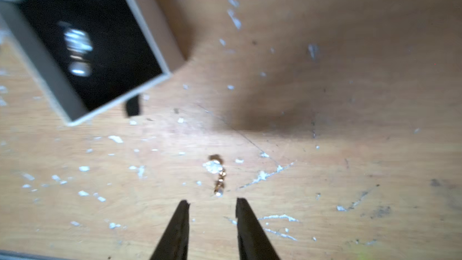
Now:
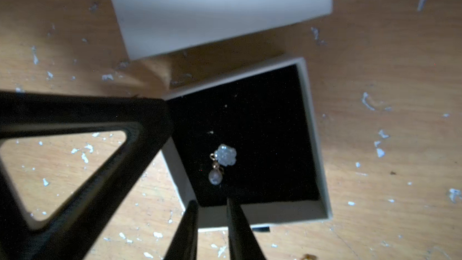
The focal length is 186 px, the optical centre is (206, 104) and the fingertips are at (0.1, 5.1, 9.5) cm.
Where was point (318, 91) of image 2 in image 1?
out of view
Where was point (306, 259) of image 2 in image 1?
[210, 159]
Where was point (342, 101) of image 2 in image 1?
out of view
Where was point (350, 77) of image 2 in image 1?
out of view
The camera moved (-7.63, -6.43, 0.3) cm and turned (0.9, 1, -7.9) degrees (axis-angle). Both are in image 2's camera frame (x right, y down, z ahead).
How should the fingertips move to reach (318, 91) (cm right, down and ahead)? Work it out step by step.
Match in image 1: out of view, so can't triangulate
Estimated depth ≈ 10.2 cm
Right of the camera = (x - centre x) · depth / focal length = (318 - 206) · 10.2 / 186 = 6.1 cm
Down from the camera = (y - centre y) · depth / focal length = (91 - 104) · 10.2 / 186 = -0.7 cm
Offset = (right, down, depth) - fingertips = (6.1, -0.7, 10.2) - (0.1, 5.1, 9.5) = (6.0, -5.8, 0.7) cm
Would closing now pinch that exact spot? no
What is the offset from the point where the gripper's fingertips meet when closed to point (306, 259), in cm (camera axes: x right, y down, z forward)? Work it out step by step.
Match in image 1: (210, 159)
Lens distortion: small
Without the rotation = (210, 159) rotated by (-0.9, -1, 7.9) degrees = (199, 162)
Disparity in x = 199 - 306 = -107 px
Pixels from centre = 199 - 206 = -7 px
Depth = (focal length · move right - pixels from centre · move ahead) / disparity = (186 · (-7.63) - (-7) · 0.3) / (-107) = (-1419.18 - (-2.1)) / (-107) = -1417.08 / (-107) = 13.2 cm
Right of the camera ≈ 7.0 cm
Down from the camera ≈ 10.2 cm
Offset = (right, down, depth) - fingertips = (7.0, 10.2, 13.2) - (0.1, 5.1, 9.5) = (6.9, 5.1, 3.7) cm
Would closing now pinch that exact spot? no
